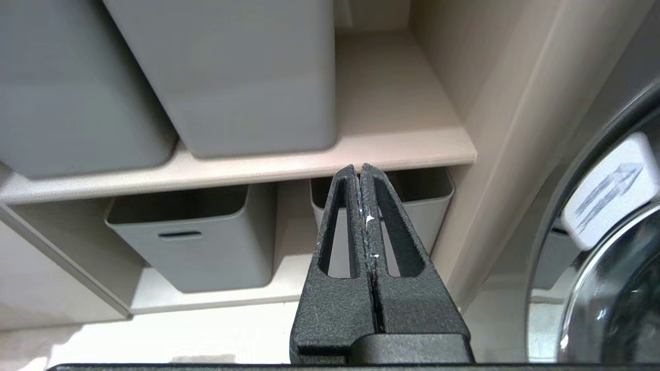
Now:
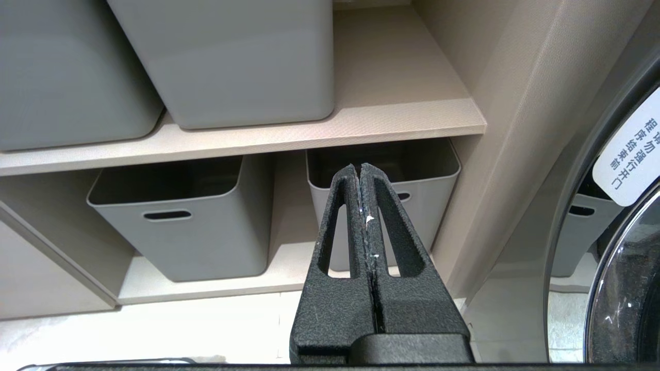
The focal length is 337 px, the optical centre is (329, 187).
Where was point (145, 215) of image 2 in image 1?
[159, 234]
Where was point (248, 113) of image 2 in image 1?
[256, 144]
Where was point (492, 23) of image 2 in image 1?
[481, 62]
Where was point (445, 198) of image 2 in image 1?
[439, 219]
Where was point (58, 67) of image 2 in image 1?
[85, 108]
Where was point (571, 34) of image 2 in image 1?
[548, 84]
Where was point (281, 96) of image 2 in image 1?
[287, 129]
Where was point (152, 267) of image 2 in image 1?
[163, 280]
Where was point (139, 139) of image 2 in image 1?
[155, 167]
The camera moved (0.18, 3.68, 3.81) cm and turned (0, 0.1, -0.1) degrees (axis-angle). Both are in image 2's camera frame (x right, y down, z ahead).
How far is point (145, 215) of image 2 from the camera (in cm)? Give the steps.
Same point in image 1: (159, 234)
Lens distortion: small
Without the rotation = (159, 234) rotated by (0, -0.1, 0.1) degrees = (158, 234)
Disparity in y = 234 − 215 = 19 px
Pixels from centre = 234 − 187 = 47 px
Depth = (focal length × move down − pixels from centre × move ahead) / disparity = (337 × 3.68 − 47 × 3.81) / 19 = (1240.16 − 179.07) / 19 = 1061.09 / 19 = 55.8 cm
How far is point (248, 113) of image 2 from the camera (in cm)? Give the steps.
Same point in image 1: (256, 144)
Lens distortion: small
Without the rotation = (256, 144) rotated by (0, -0.1, 0.1) degrees = (255, 144)
Disparity in y = 144 − 113 = 31 px
Pixels from centre = 144 − 187 = -43 px
Depth = (focal length × move down − pixels from centre × move ahead) / disparity = (337 × 3.68 − (-43) × 3.81) / 31 = (1240.16 − (-163.83)) / 31 = 1403.99 / 31 = 45.3 cm
